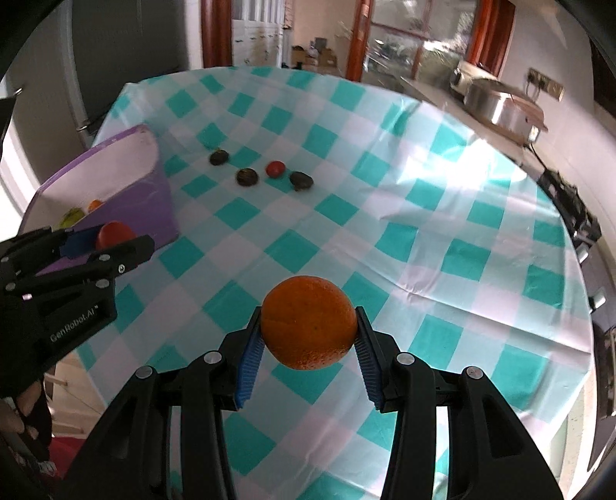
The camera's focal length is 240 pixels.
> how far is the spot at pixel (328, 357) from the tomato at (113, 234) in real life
171 mm.
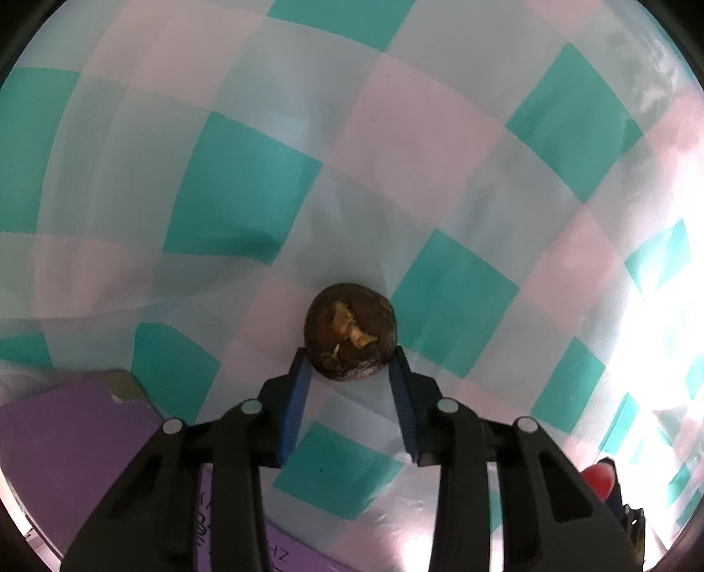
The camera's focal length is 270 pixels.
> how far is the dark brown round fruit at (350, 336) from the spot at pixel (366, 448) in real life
65 mm.
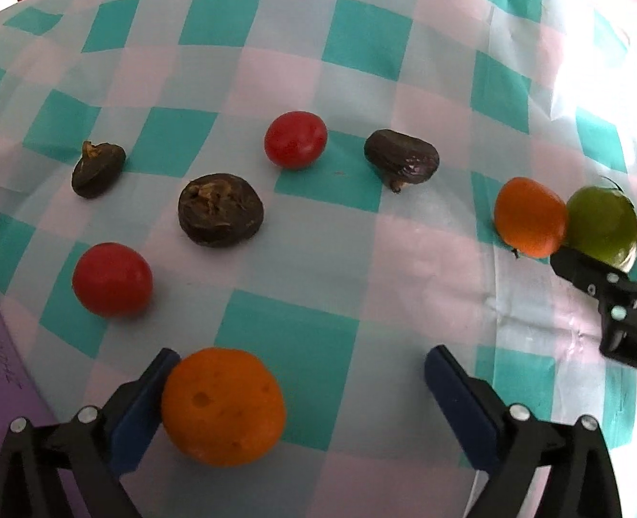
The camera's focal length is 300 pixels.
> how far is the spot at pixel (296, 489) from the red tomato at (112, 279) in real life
94 mm.
